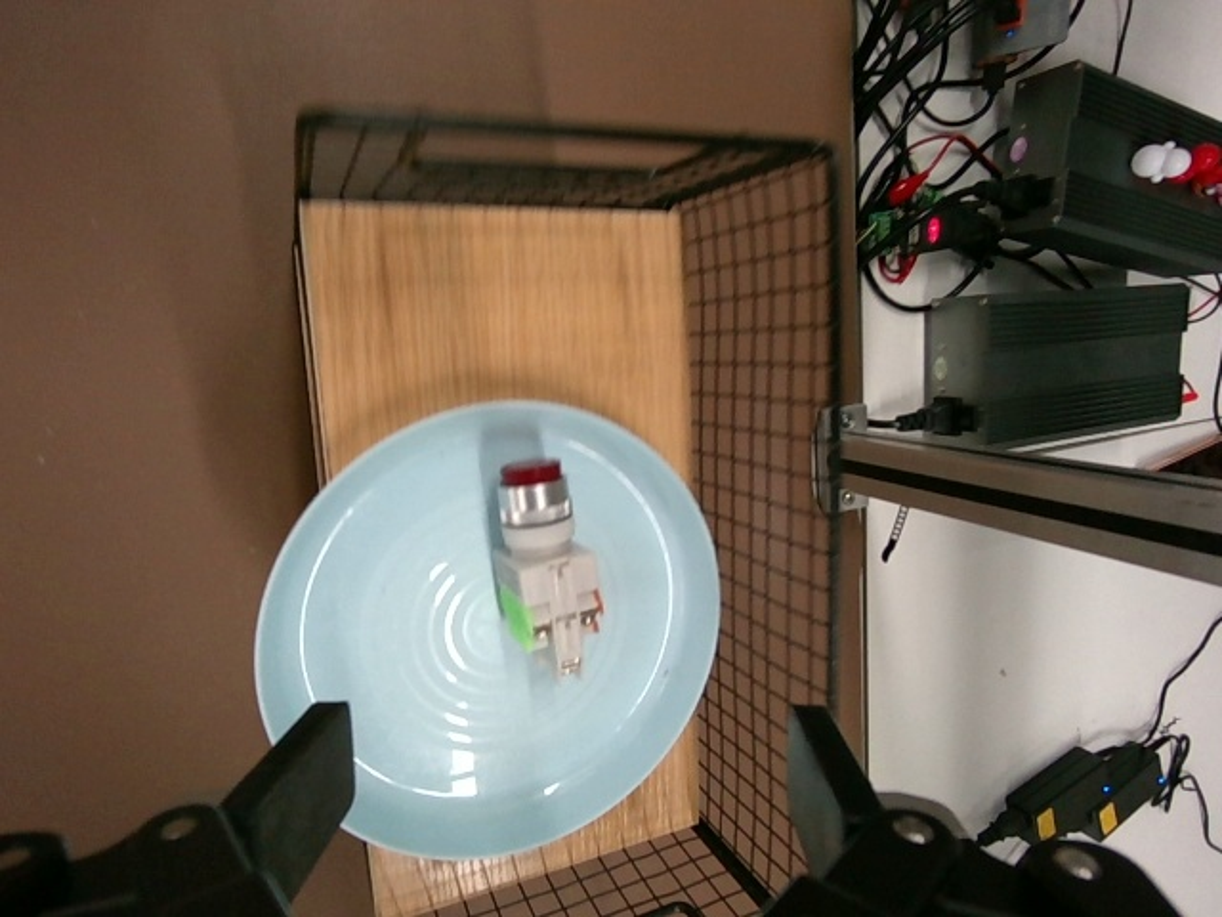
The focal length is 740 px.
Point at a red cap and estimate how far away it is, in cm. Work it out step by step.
Position in the image: (527, 472)
Opposite edges: (500, 475), (561, 468)
Apparent span = √((561 - 500)² + (475 - 468)²) = 61 px
Real span ≈ 2.3 cm
Distance from the camera = focal length · real span / apparent span = 740 · 2.3 / 61 = 27.9 cm
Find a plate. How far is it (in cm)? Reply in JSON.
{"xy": [489, 755], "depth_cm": 30.6}
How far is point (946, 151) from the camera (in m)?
0.573
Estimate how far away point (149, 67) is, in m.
0.362
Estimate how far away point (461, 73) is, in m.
0.420
